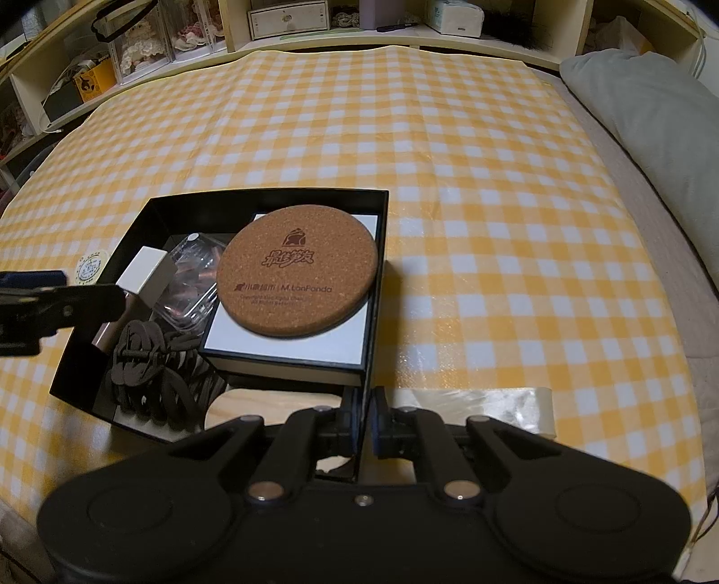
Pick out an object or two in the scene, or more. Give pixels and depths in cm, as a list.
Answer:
- round cork coaster (297,270): 18.6 cm
- white-topped flat box (288,346): 17.0 cm

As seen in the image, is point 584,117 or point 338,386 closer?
point 338,386

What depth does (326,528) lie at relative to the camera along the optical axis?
0.150ft

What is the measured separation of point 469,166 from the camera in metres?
0.315

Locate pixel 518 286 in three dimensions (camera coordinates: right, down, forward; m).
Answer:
(0.119, -0.020, 0.244)

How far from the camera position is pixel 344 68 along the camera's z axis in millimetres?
435

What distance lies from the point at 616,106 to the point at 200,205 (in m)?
0.583

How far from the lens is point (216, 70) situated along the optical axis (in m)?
0.466

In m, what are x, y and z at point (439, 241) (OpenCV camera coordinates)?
(0.060, -0.059, 0.268)

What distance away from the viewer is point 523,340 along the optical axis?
22.0cm

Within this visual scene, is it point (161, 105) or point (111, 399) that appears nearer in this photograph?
point (111, 399)

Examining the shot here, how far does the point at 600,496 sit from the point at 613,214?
36.1 cm

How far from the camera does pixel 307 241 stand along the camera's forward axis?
0.198 metres

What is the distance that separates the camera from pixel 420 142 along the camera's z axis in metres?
0.333

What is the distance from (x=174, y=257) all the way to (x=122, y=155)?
30.5 cm

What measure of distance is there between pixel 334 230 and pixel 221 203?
10.0 cm

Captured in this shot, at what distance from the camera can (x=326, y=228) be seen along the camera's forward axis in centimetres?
20.3

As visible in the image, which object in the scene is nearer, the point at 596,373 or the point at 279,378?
the point at 279,378
